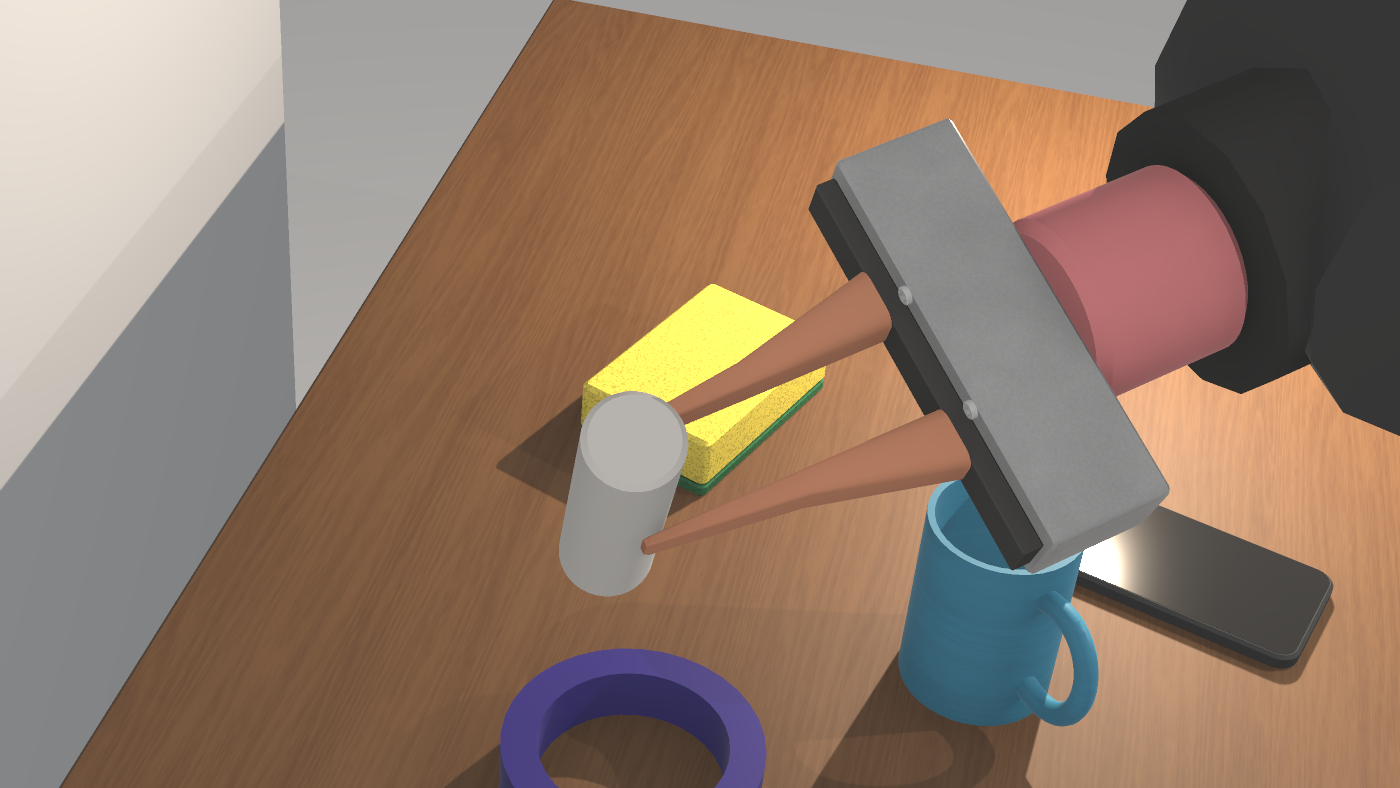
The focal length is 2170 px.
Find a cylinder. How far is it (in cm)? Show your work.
Location: (620, 490)
Endpoints: (572, 478), (668, 509)
Size in pixels = √((668 − 572)² + (509 − 478)²) = 101 px
Real size ≈ 2.4 cm
Depth = focal length × real size ÷ size in pixels = 2170 × 2.4 ÷ 101 = 51.6 cm
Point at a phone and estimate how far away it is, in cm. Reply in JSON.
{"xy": [1211, 585], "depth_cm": 97.6}
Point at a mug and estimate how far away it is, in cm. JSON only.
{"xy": [990, 625], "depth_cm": 87.1}
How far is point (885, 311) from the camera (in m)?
0.55
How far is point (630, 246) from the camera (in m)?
1.17
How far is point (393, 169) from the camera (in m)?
2.94
